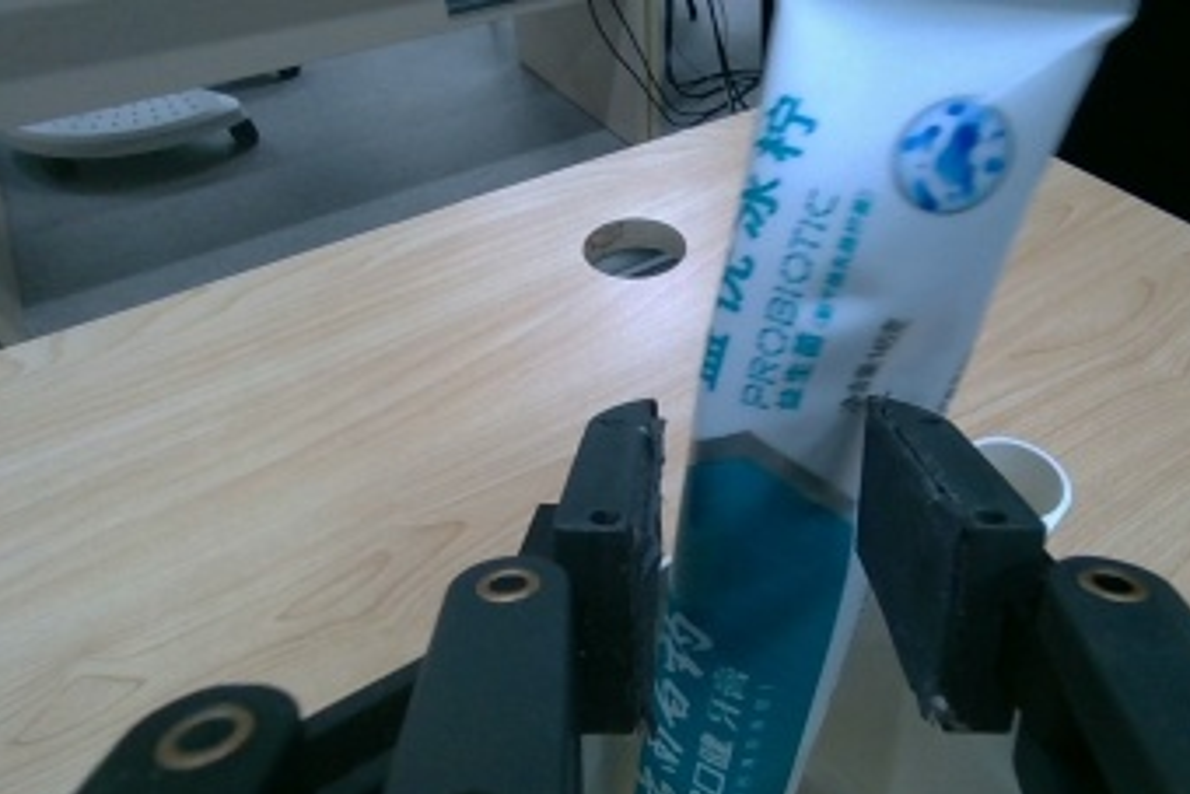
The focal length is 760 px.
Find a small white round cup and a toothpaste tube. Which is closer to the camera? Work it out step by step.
Small white round cup: pixel (1030, 466), depth ~ 15.4 cm
Toothpaste tube: pixel (866, 288), depth ~ 9.1 cm
Compare the depths: 9.1 < 15.4
Closer: toothpaste tube
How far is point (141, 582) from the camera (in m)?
0.241
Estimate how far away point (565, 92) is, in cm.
186.5
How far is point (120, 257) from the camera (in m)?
1.395
